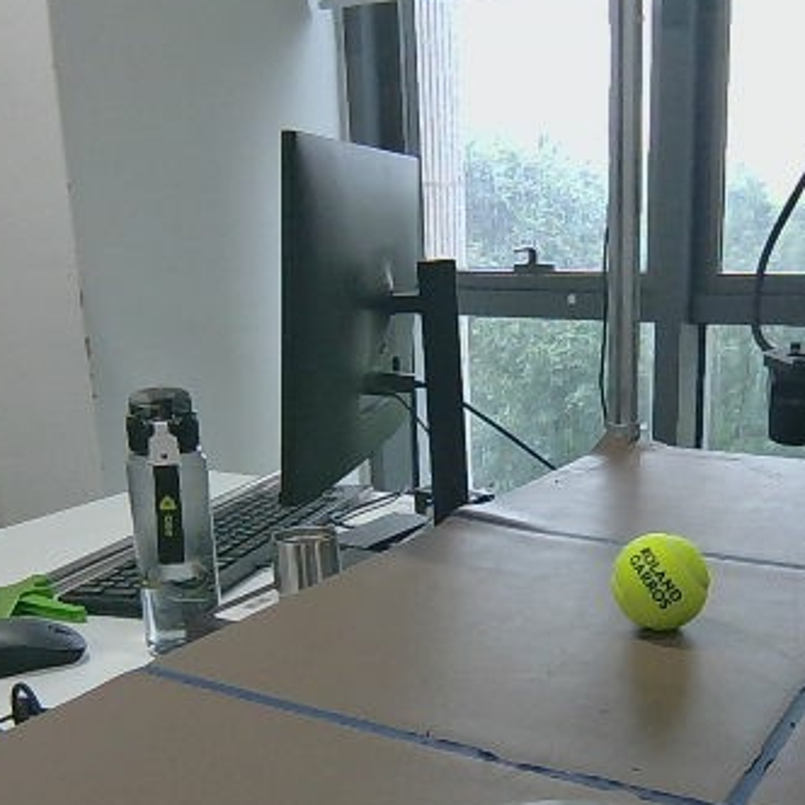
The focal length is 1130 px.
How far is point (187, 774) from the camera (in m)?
0.598
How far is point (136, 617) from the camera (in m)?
1.105
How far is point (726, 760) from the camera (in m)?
0.606
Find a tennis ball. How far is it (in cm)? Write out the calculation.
Location: (660, 583)
Endpoints: (612, 581), (709, 581)
Apparent size = 709 - 612 = 97 px
Real size ≈ 6.6 cm
Depth = focal length * real size / apparent size = 1130 * 6.6 / 97 = 76.9 cm
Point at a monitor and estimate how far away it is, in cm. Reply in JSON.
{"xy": [352, 270], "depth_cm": 108.5}
